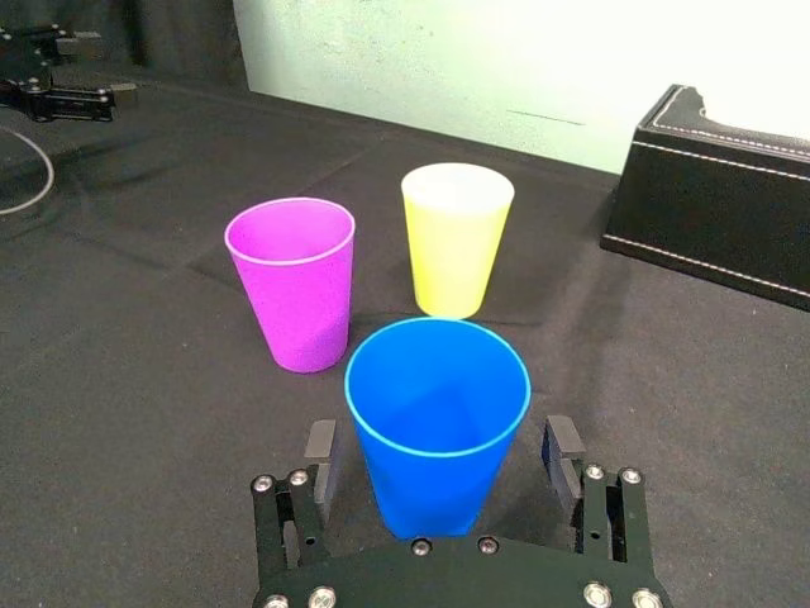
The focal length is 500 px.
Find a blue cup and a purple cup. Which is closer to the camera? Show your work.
Blue cup: pixel (437, 386), depth ≈ 21.3 cm
Purple cup: pixel (291, 246), depth ≈ 28.3 cm
Compare the depths: 21.3 < 28.3
Answer: blue cup
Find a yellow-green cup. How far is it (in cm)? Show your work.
Location: (453, 278)
Edge pixels: (409, 241), (499, 241)
Apparent size = 499 − 409 = 90 px
Actual size ≈ 5.1 cm
Depth = focal length × actual size ÷ apparent size = 500 × 5.1 ÷ 90 = 28.3 cm
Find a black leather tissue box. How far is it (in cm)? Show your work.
Location: (713, 202)
Edge pixels: (704, 277), (749, 131)
Apparent size = √((749 − 704)² + (277 − 131)²) = 153 px
Actual size ≈ 9.9 cm
Depth = focal length × actual size ÷ apparent size = 500 × 9.9 ÷ 153 = 32.4 cm
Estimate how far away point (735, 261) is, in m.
0.338
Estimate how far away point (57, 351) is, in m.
0.292
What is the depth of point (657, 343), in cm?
30.7
